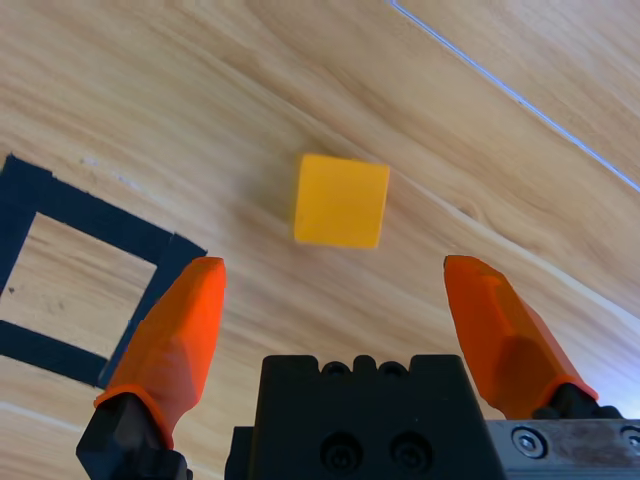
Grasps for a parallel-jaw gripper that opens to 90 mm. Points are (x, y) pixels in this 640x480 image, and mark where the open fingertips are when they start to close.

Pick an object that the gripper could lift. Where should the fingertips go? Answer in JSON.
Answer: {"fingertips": [[270, 191], [388, 198]]}

